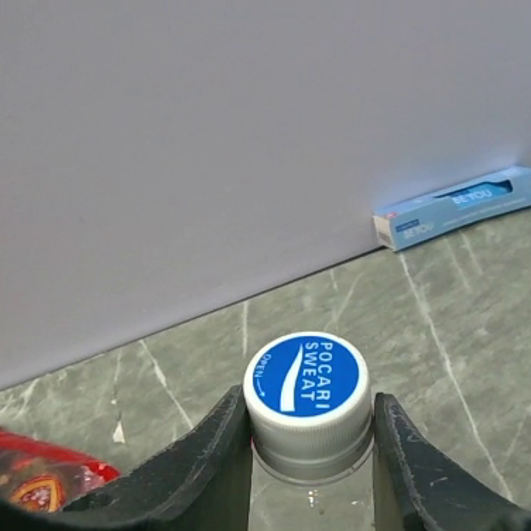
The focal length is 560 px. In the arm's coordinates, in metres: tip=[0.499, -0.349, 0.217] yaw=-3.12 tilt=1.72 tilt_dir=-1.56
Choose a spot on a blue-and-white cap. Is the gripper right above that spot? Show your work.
Blue-and-white cap: pixel (304, 383)
Where the gripper would land: (319, 405)
Gap right in the image ≈ 0.000 m
Gap up in the image ≈ -0.012 m, after correcting for the viewing angle (in raw pixels, the point is above the landing spot)
Image right, in the arm's axes = (cos(yaw), sin(yaw)) = (cos(-3.12), sin(-3.12)) = (-1.000, -0.022)
Image up, in the arm's axes = (-sin(yaw), cos(yaw)) = (0.022, -1.000)
Move = gap right · image right + gap up · image up = 0.000 · (-1.000, -0.022) + (-0.012) · (0.022, -1.000) = (0.000, 0.012) m
Target = tip + move = (0.499, -0.349) + (0.000, 0.012) = (0.499, -0.337) m
Distance to move = √(0.000² + 0.012²) = 0.012 m
Lined up (within 0.02 m)? 0.012 < 0.02, so yes
